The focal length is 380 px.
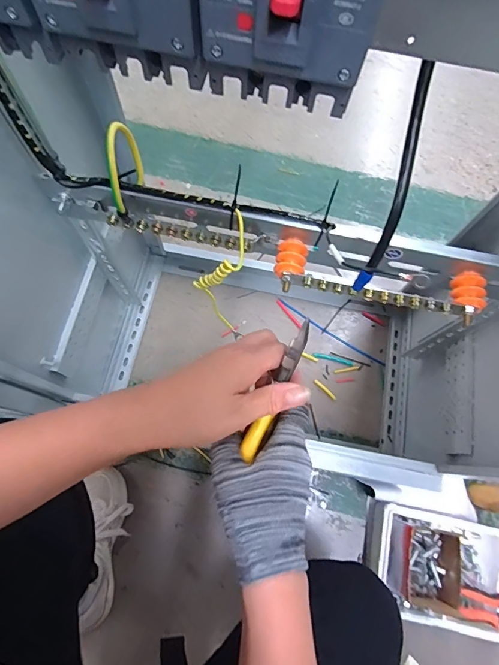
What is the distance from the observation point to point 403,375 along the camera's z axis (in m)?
0.797

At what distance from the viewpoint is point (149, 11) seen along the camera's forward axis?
0.168 metres

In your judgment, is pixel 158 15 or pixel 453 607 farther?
pixel 453 607

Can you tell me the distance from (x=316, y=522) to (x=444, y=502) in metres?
0.254

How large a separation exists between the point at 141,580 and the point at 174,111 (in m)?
1.048

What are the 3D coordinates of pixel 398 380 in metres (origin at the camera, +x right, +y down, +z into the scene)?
(0.311, 0.100, 0.803)

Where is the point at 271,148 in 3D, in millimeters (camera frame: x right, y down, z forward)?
(59, -480, 1004)

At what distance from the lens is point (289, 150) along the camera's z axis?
1.001m

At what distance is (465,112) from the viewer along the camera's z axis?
1.019 meters

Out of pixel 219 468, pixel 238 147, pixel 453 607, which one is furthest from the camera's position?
pixel 238 147

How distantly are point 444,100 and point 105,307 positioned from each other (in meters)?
1.006

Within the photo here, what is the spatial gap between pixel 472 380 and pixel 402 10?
19.28 inches

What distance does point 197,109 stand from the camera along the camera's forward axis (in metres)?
0.973

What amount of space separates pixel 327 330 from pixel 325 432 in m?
0.216

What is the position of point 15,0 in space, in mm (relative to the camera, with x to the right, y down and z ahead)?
(-107, -153, 176)

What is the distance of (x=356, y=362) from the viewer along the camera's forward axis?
818 mm

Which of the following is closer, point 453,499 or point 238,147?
point 453,499

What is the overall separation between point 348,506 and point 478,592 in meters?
0.240

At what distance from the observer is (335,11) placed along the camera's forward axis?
155 mm

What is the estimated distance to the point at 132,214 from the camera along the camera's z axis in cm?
43.8

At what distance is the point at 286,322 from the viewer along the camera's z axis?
0.826 m

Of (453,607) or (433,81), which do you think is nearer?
(453,607)

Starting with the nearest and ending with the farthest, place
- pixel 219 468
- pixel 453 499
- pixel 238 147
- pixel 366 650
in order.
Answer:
pixel 219 468 < pixel 366 650 < pixel 453 499 < pixel 238 147
